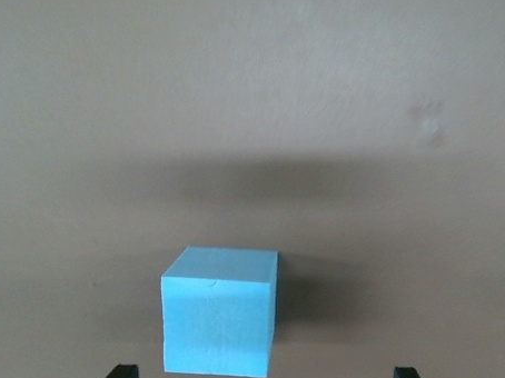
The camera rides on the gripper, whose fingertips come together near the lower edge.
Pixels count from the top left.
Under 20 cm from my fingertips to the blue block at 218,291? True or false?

True.

